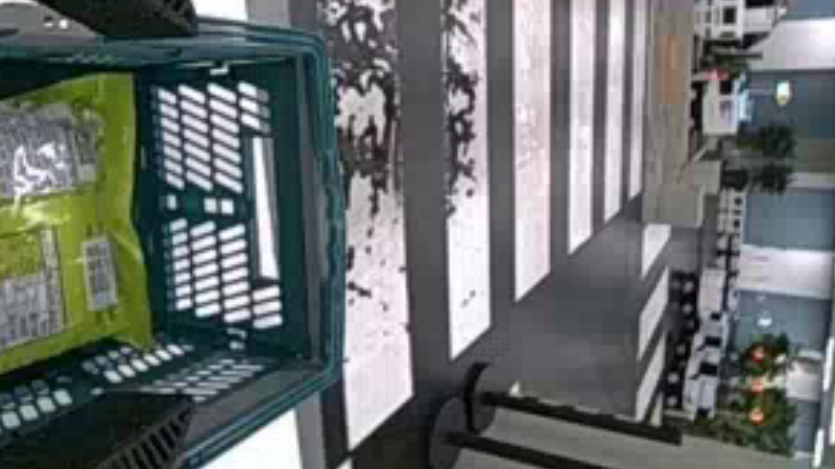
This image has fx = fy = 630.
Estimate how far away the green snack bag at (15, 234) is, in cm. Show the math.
Actual size ≈ 13.2 cm
Edges: (6, 105), (25, 364)
Size in the image = √((25 - 6)² + (364 - 105)²) = 260 px
Depth = focal length · actual size / size in the image = 630 · 13.2 / 260 = 32.0 cm
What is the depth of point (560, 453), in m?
2.803
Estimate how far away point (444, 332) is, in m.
2.562
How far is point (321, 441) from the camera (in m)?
1.860
